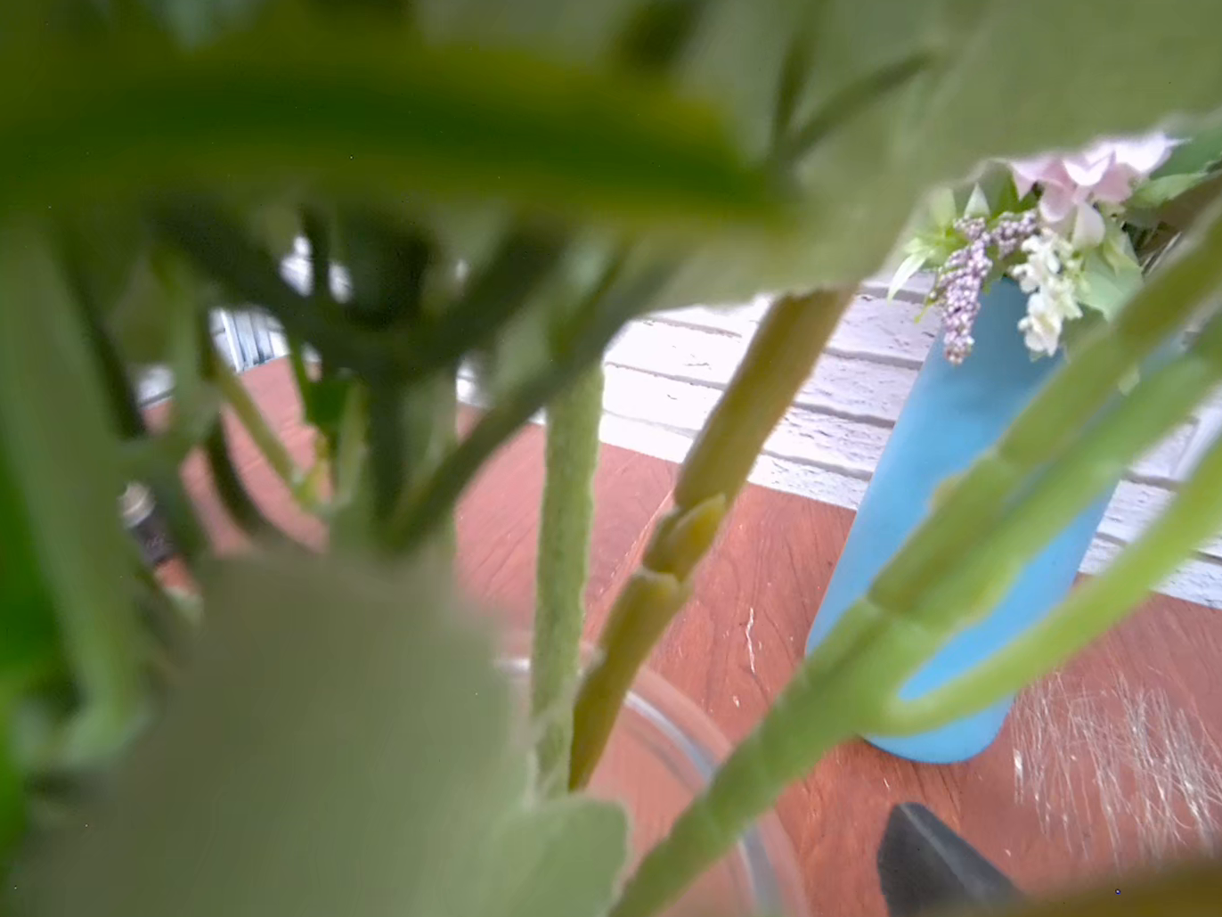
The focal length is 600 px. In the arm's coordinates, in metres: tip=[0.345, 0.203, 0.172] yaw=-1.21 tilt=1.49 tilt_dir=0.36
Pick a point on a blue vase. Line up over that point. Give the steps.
Blue vase: at (969, 400)
Going straight down, the gripper lands at: (579, 839)
Offset right in the image ≈ 0.150 m
Offset up in the image ≈ 0.160 m
Image right, in the arm's axes = (cos(yaw), sin(yaw)) = (cos(-1.21), sin(-1.21)) = (0.353, -0.936)
Image up, in the arm's axes = (-sin(yaw), cos(yaw)) = (0.936, 0.353)
Move = offset right · image right + offset up · image up = 0.150 · (0.353, -0.936) + 0.160 · (0.936, 0.353) = (0.203, -0.084) m
Target = tip + move = (0.345, 0.203) + (0.203, -0.084) = (0.548, 0.119) m
Distance to move = √(0.203² + (-0.084)²) = 0.220 m
Lined up before moving (within 0.02 m)? 0.220 ≥ 0.02, so no
